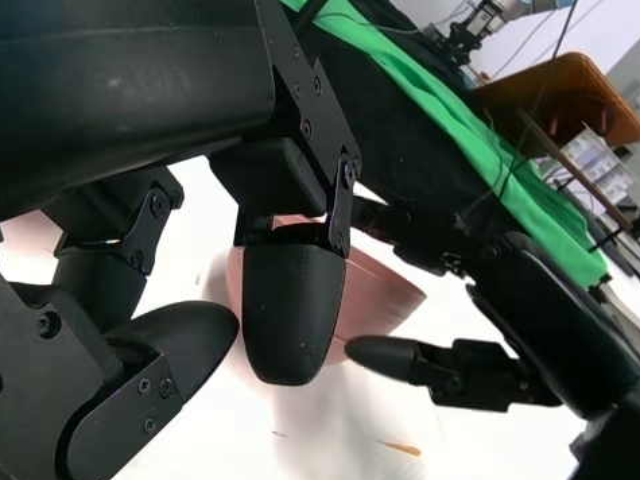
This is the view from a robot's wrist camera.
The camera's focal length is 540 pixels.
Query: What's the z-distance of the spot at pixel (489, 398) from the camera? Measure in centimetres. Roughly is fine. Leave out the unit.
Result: 27
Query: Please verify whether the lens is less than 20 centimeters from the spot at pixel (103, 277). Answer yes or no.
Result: yes
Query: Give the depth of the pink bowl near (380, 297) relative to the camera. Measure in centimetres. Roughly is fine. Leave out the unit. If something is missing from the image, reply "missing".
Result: 29
